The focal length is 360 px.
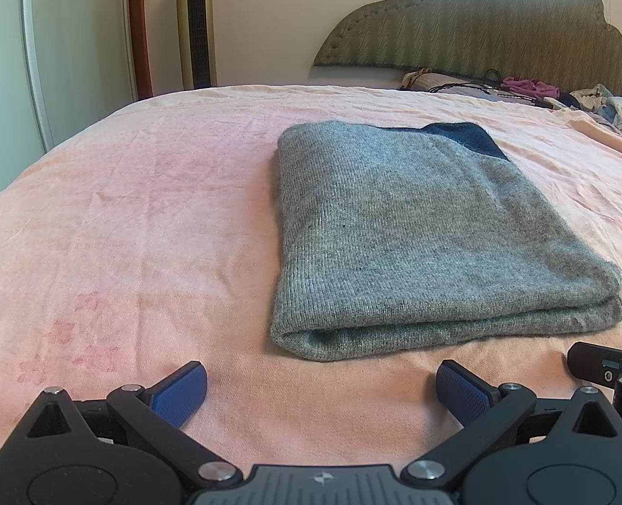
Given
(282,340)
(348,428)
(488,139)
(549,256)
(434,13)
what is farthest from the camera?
(434,13)

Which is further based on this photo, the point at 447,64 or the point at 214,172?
the point at 447,64

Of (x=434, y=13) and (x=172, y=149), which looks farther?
(x=434, y=13)

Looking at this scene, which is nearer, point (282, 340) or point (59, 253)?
point (282, 340)

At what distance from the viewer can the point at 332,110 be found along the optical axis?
1.665ft

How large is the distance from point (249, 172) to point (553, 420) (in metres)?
0.294

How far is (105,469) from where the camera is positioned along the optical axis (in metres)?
0.051

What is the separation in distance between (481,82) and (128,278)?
162.9cm

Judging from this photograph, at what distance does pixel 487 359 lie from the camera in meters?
0.142

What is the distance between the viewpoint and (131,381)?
13.5cm

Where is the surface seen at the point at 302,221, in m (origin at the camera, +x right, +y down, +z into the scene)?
(-0.004, -0.017, 0.190)

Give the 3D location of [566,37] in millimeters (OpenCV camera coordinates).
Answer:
(1236, -1099, 1179)

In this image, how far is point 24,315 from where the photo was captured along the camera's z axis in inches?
6.52

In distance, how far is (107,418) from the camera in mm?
77

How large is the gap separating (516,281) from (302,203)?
123 mm

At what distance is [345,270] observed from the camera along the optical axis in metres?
0.165

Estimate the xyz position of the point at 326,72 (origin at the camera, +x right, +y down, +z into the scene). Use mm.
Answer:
(63, -765, 1378)

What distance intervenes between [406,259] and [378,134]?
13.2 cm

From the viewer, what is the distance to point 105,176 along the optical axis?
0.325 metres

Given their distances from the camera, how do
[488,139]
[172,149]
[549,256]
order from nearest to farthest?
1. [549,256]
2. [488,139]
3. [172,149]

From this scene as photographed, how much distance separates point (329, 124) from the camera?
0.909ft

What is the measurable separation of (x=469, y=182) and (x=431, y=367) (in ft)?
0.414

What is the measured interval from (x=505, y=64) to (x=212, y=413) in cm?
177.5
